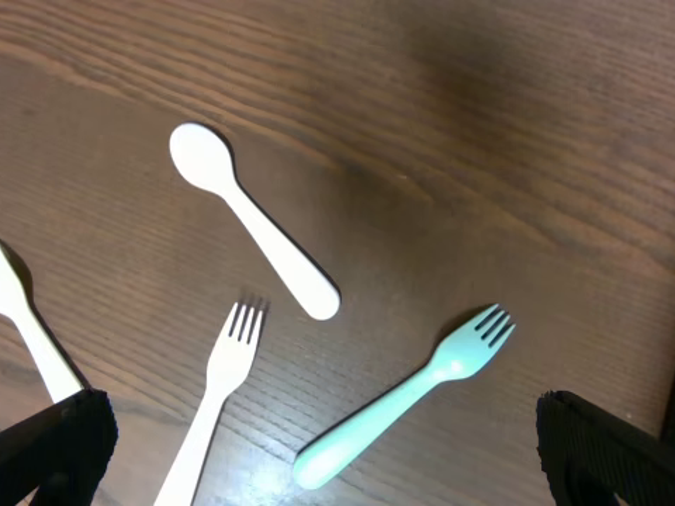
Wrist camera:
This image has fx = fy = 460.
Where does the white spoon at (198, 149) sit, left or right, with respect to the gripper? left
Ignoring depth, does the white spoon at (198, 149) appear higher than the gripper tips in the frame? yes
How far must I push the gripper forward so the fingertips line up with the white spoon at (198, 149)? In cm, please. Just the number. 22.7
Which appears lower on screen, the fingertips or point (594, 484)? point (594, 484)
